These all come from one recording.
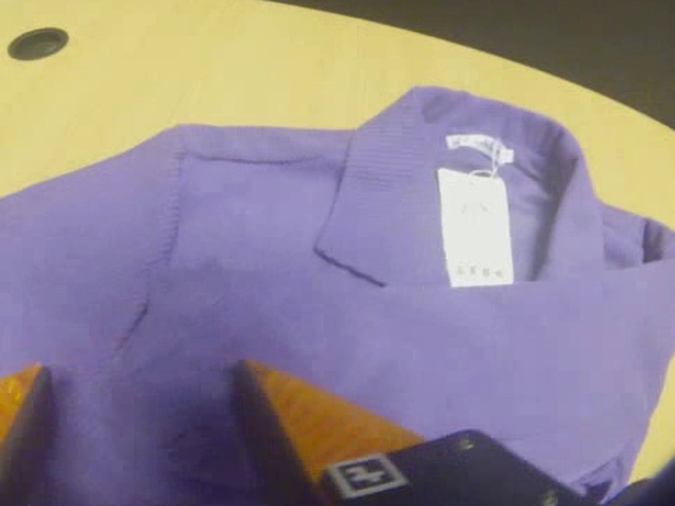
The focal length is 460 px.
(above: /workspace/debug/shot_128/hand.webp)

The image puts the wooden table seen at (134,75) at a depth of 27 cm.
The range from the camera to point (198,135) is 24 cm.
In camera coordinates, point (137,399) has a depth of 15 cm.
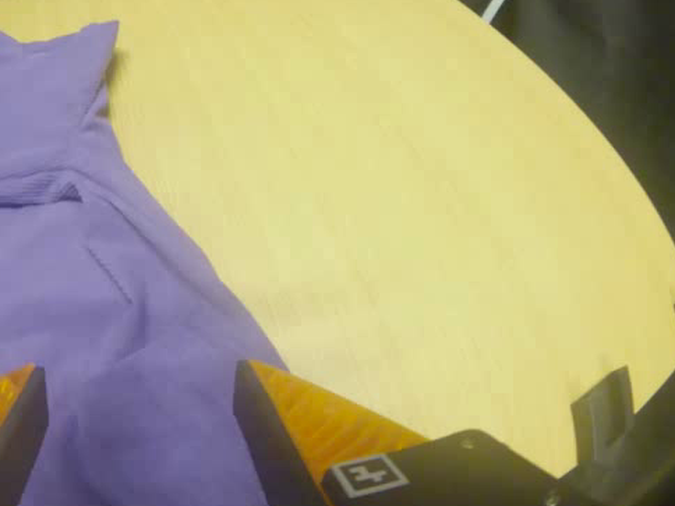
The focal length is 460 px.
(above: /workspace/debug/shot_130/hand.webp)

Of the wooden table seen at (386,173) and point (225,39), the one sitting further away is point (225,39).
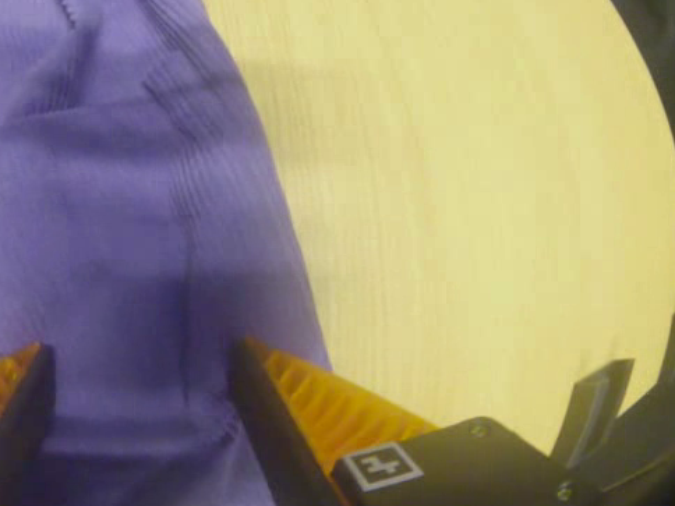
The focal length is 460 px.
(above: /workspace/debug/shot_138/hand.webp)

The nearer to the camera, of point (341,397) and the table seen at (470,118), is point (341,397).
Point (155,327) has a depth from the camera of 13 cm.
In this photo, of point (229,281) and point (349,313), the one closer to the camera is point (229,281).
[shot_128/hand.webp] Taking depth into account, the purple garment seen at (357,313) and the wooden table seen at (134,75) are 24 cm apart.
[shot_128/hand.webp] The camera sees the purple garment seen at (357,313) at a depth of 21 cm.
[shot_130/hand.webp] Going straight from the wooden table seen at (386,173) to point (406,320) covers 12 cm.
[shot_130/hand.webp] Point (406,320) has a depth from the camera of 28 cm.
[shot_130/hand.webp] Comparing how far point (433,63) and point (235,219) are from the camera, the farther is point (433,63).
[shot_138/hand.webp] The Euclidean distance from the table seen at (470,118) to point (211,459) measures 19 cm.
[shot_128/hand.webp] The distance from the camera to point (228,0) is 36 cm.
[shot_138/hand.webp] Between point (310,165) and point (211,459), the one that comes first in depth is point (211,459).
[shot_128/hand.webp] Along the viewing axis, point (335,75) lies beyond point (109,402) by 17 cm.
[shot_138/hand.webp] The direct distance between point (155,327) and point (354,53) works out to 15 cm.
